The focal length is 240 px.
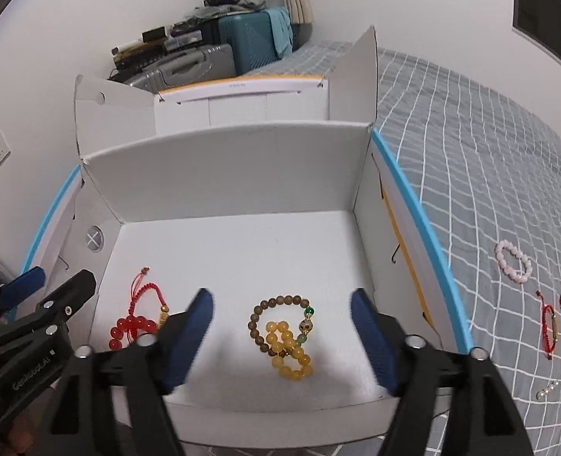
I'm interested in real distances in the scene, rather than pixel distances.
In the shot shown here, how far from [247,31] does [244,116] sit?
60.7 centimetres

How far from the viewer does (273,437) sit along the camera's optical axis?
0.144 metres

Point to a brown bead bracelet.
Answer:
[282,322]

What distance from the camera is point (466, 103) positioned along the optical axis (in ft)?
1.885

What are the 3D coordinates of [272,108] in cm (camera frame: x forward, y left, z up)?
(40.3, 1.6, 21.9)

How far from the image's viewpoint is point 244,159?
0.234m

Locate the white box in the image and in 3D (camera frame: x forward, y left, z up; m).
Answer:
(239,174), at (0.249, 0.043, 0.057)

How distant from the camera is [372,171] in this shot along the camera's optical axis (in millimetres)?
212

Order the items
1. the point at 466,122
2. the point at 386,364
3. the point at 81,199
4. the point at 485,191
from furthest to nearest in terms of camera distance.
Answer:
the point at 466,122 → the point at 485,191 → the point at 81,199 → the point at 386,364

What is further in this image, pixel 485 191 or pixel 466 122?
pixel 466 122

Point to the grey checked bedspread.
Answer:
(492, 155)

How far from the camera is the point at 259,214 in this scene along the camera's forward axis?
29.4 centimetres

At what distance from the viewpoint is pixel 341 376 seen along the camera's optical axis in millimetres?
176

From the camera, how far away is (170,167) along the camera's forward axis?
0.235 metres

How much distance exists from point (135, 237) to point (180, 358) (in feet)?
0.873

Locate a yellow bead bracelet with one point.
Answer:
(288,349)

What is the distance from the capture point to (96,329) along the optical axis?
0.201 m

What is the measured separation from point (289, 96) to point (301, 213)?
24.7cm

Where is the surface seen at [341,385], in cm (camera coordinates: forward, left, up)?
(17.0, -5.2, -13.7)

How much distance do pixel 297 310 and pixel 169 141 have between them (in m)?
0.209

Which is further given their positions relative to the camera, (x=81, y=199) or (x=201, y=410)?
(x=81, y=199)
